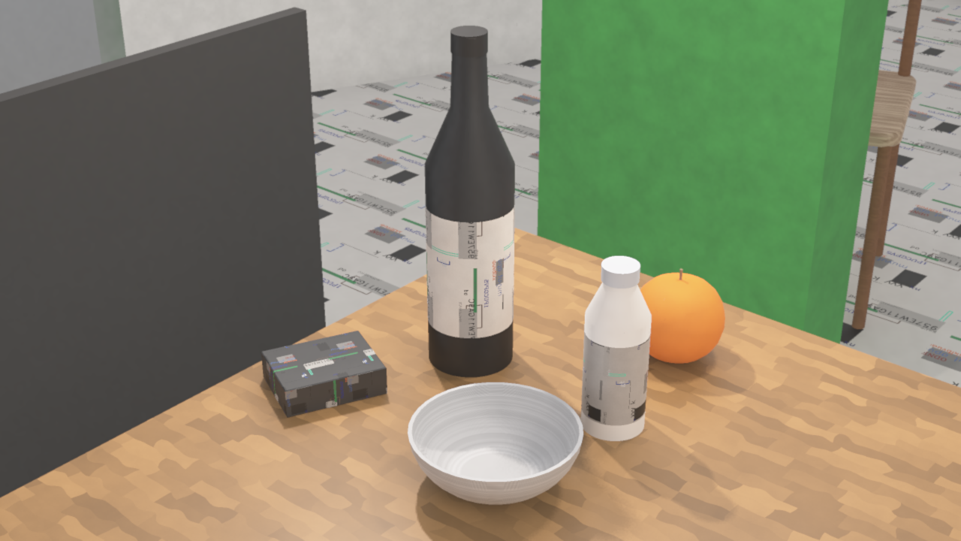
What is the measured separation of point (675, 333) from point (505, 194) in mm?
193

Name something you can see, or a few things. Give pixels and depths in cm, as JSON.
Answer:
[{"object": "bottle", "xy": [470, 224], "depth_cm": 110.4}, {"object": "bowl", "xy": [495, 441], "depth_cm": 107.4}]

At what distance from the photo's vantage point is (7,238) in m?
1.336

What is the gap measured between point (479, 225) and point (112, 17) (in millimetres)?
1238

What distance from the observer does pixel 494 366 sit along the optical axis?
1.174 m

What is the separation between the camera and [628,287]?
1035 millimetres

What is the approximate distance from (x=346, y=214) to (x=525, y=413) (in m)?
2.453

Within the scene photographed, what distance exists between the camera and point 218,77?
1.484 metres

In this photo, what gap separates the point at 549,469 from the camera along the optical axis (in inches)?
38.36

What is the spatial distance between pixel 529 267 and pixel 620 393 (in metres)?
0.316

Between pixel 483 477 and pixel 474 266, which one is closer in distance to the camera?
pixel 483 477

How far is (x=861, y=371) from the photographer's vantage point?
1.181 meters

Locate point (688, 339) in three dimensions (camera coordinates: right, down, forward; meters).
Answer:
(0.179, 0.059, 1.151)

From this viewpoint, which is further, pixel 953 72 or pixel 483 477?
pixel 953 72

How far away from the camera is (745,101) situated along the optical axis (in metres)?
2.248

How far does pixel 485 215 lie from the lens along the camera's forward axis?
110.3cm

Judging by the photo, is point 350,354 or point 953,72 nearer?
point 350,354

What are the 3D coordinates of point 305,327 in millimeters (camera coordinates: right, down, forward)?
(-225, 74, 1720)
